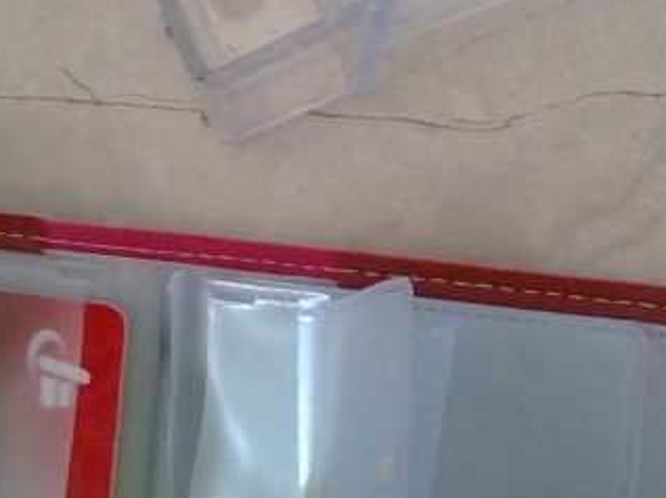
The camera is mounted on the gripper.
Distance between the spot at (97,247) and the spot at (124,363) please
Answer in millimetres. Answer: Around 18 millimeters.
What is the direct line distance between the spot at (445,314) and the spot at (145,285)? Answer in millimetres. Answer: Approximately 43 millimeters.
Find the depth of the spot at (97,247). Answer in millimetres. Answer: About 120 millimeters.
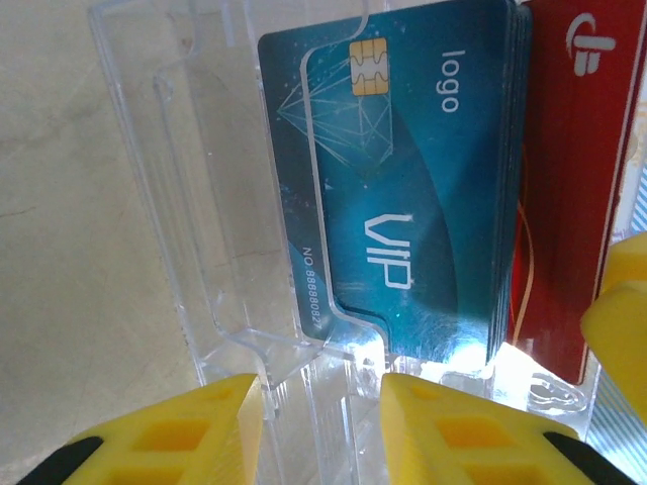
Distance between the spot at (644,350) and the spot at (102,241) please
Answer in millimetres. Answer: Around 119 millimeters.
What is the direct line distance between the spot at (61,194) and the spot at (100,124)? Answer in millimetres. Answer: Approximately 19 millimeters.
Find the depth of the spot at (127,151). Answer in millimetres. Answer: About 99 millimeters.
